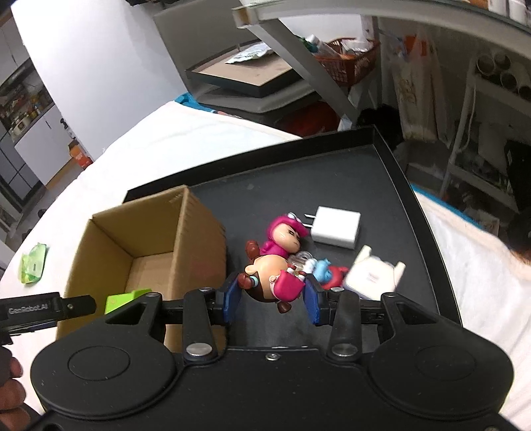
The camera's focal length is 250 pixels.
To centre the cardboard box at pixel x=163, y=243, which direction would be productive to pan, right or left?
Left.
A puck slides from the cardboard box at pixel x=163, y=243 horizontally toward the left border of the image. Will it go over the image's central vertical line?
No.
